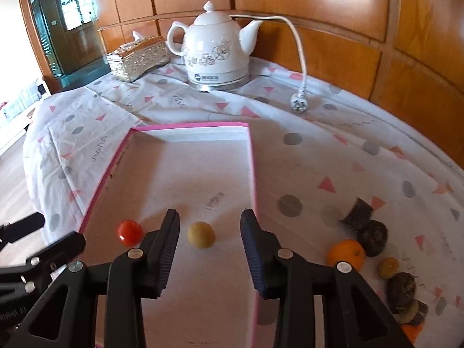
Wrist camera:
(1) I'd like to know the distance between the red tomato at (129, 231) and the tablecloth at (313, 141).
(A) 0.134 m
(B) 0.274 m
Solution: B
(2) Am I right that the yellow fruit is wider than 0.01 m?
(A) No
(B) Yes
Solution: B
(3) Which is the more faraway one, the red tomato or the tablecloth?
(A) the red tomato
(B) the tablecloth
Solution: B
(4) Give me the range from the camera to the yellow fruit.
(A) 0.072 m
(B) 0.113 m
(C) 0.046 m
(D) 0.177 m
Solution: D
